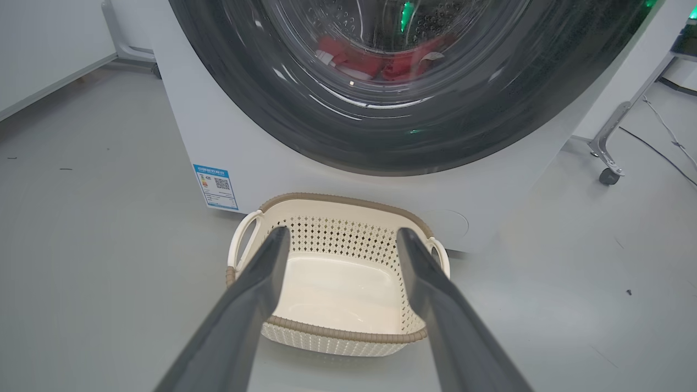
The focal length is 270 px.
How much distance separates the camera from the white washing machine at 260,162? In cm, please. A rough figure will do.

43

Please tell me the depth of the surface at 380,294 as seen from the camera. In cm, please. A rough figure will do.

46

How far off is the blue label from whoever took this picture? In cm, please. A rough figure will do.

49

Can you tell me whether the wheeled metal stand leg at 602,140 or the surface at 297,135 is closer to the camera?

surface at 297,135

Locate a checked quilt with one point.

can't see any checked quilt

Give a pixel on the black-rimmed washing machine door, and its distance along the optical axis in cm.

348,141, 35 centimeters

